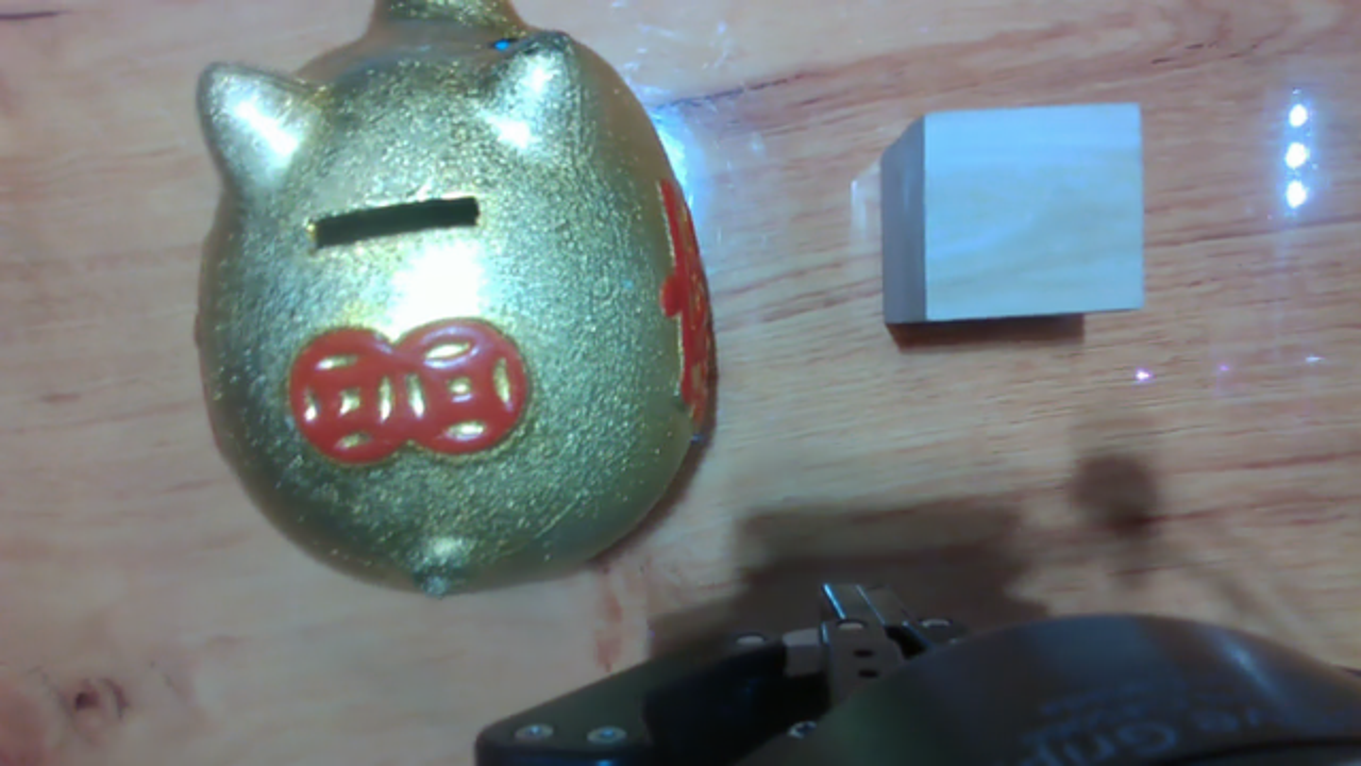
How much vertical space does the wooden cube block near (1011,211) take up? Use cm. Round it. I'd say 6 centimetres.
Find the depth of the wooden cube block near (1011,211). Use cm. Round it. The depth is 27 centimetres.
